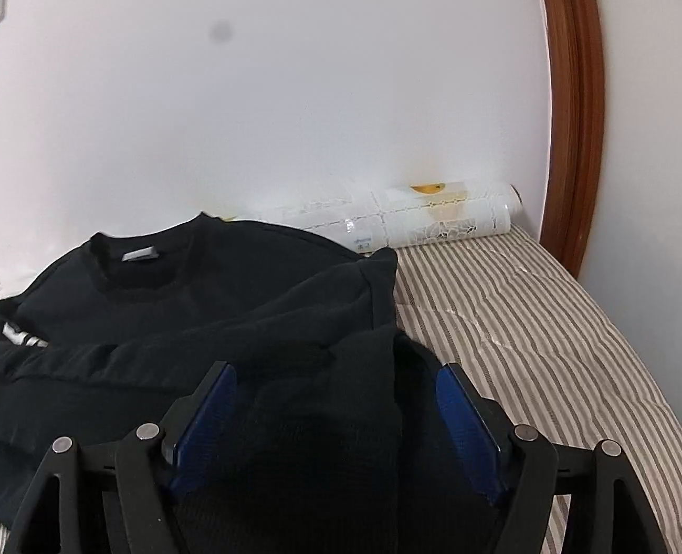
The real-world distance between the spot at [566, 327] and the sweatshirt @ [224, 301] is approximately 29.2 cm.
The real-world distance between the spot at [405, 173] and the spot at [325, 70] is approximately 15.1 cm.
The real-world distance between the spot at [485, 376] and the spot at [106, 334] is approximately 33.0 cm.
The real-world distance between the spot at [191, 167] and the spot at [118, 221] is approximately 13.5 cm.
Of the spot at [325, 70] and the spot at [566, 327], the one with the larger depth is the spot at [325, 70].
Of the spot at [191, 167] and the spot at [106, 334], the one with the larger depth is the spot at [191, 167].
